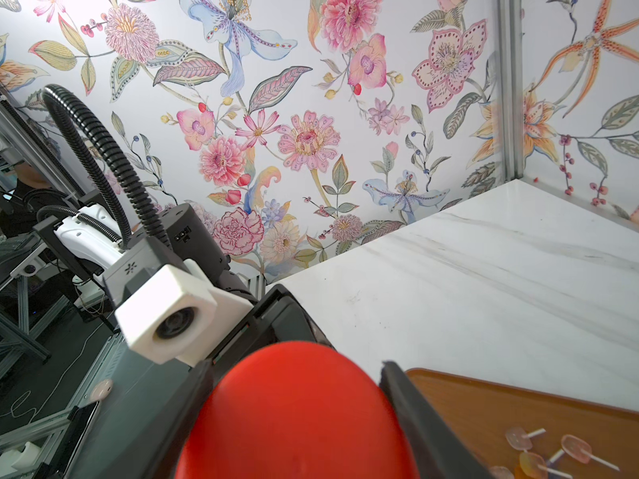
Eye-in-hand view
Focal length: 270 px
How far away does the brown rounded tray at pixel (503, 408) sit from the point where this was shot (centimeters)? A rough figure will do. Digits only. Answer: 37
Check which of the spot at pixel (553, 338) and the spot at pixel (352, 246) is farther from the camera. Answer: spot at pixel (352, 246)
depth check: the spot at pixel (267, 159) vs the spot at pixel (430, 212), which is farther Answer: spot at pixel (430, 212)
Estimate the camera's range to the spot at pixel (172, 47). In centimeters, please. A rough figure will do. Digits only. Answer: 52
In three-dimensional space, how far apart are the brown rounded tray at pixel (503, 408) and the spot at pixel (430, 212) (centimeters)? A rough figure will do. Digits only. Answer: 52
